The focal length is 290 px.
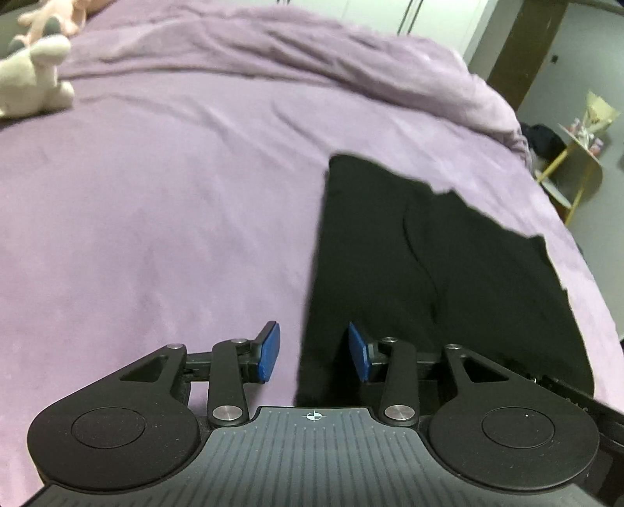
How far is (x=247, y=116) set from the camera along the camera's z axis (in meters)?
0.39

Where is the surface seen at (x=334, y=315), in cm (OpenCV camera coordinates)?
(1.3, 3.6, 17.9)

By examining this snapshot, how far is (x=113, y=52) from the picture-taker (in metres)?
0.43

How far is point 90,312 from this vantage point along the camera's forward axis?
15.6 cm

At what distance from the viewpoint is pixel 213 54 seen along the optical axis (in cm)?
49.6

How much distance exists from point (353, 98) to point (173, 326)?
0.57m

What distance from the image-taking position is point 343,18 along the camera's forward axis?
4.517 feet

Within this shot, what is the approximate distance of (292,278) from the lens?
0.22 metres

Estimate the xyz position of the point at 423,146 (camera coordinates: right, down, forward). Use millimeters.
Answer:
(197, -199, 466)

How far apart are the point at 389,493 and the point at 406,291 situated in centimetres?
17.4

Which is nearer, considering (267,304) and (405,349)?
(405,349)

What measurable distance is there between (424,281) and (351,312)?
7.2 cm

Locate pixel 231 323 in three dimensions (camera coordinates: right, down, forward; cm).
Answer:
(-5.3, 4.3, 18.4)

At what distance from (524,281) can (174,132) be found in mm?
449

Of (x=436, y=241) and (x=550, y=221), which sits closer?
(x=436, y=241)

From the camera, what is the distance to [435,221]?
0.882ft

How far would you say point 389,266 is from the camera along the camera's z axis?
21.3 centimetres

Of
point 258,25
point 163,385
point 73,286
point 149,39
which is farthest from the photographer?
point 258,25

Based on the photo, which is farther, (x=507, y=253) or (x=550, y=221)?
(x=550, y=221)

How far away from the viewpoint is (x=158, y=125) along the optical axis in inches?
12.79

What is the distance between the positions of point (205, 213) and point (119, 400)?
0.20m

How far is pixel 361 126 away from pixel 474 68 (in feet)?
11.86

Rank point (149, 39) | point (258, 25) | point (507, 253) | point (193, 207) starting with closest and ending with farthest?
point (193, 207) < point (507, 253) < point (149, 39) < point (258, 25)
